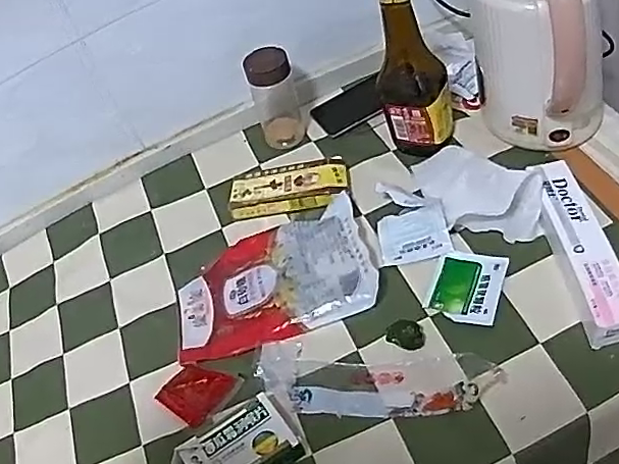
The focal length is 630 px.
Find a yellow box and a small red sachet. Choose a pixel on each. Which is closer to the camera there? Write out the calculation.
Yellow box: pixel (287, 189), depth ≈ 73.3 cm
Small red sachet: pixel (195, 395), depth ≈ 61.2 cm
Depths: 61.2 < 73.3
Closer: small red sachet
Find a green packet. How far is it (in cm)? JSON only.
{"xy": [465, 288], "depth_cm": 57.9}
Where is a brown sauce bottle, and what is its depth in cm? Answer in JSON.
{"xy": [409, 71], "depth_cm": 63.7}
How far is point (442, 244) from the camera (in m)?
0.619
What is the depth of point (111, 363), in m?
0.677
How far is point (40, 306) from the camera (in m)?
0.776
